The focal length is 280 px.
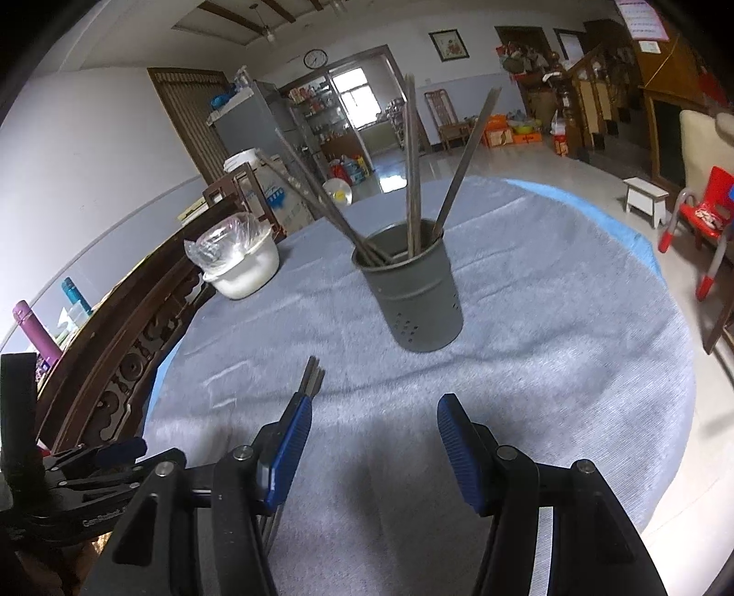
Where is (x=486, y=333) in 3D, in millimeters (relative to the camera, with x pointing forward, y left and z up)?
(240, -105, -9)

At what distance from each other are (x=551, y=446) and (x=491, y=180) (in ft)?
1.77

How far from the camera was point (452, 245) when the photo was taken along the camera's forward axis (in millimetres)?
370

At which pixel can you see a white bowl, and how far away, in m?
(243, 266), 0.483 m

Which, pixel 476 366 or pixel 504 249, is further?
pixel 504 249

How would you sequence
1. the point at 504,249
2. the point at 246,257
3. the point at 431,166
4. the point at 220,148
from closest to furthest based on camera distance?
1. the point at 504,249
2. the point at 246,257
3. the point at 220,148
4. the point at 431,166

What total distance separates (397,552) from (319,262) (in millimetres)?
458

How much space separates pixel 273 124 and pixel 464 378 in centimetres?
284.2

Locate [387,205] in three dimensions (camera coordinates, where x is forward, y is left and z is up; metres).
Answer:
(0.590, -0.039, 0.263)

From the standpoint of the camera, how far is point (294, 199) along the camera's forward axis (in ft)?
7.29

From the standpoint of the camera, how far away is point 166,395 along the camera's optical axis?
1.258ft

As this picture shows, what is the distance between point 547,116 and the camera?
2554 mm

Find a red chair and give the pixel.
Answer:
[707, 215]

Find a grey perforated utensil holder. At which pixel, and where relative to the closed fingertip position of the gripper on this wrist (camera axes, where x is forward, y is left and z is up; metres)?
(413, 289), offset (0.079, -0.031, 0.063)

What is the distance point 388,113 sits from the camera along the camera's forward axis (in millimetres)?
3476

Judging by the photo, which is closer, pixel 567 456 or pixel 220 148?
pixel 567 456

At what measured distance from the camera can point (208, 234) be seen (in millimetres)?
460

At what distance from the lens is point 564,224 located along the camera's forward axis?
0.29 metres

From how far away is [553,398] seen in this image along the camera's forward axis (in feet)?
0.55

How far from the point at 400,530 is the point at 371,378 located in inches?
5.49
